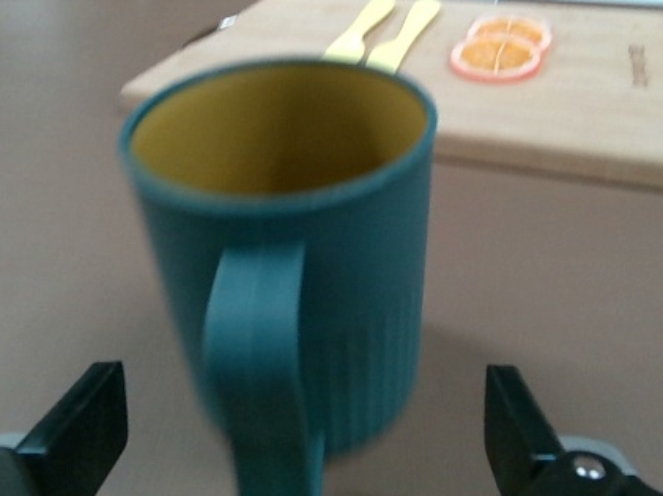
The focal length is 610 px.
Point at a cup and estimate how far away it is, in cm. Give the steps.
Position in the image: (281, 173)
Edges: (256, 63), (372, 434)
Apparent size = sqrt((372 - 256)^2 + (434 - 63)^2) = 389 px
True size: about 11.7 cm
Distance = focal length * true size / apparent size = 610 * 11.7 / 389 = 18.3 cm
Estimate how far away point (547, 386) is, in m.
0.200
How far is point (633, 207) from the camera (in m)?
0.284
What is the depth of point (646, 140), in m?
0.304
